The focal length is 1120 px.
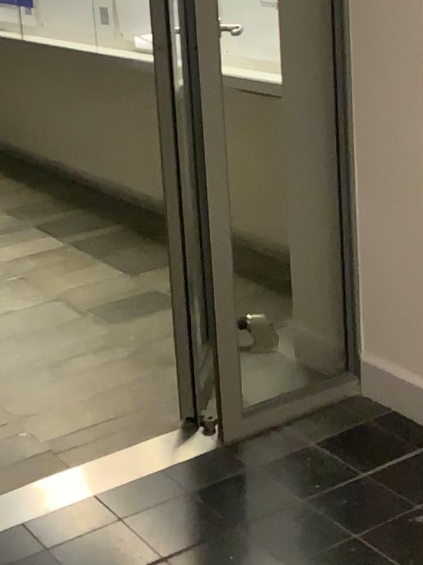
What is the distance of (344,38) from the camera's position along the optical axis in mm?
3188

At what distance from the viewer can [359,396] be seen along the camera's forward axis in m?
3.42

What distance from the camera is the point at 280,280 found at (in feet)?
14.1

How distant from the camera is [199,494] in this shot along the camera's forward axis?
294 centimetres

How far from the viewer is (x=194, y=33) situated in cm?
283

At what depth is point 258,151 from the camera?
14.5ft

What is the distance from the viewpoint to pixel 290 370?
11.7 ft

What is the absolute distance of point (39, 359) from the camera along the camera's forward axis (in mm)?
3813
